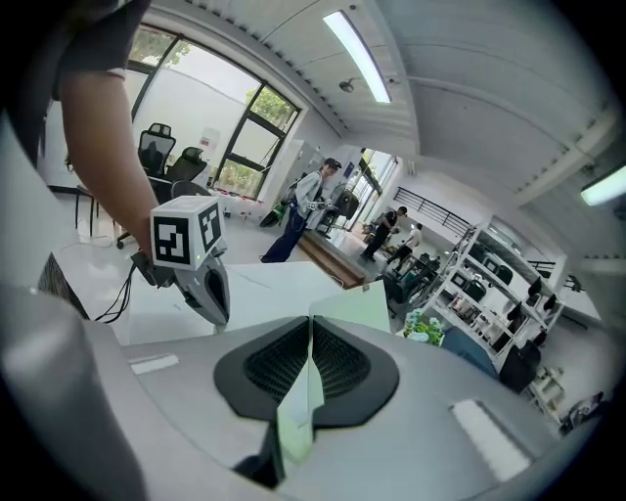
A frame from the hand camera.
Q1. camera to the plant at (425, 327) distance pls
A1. about 37.7 cm

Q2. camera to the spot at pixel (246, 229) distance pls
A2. about 253.9 cm

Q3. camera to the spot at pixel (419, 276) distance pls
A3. about 194.1 cm

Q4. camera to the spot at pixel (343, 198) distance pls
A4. about 434.5 cm

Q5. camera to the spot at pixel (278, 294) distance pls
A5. about 44.9 cm

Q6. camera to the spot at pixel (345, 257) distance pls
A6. about 316.3 cm

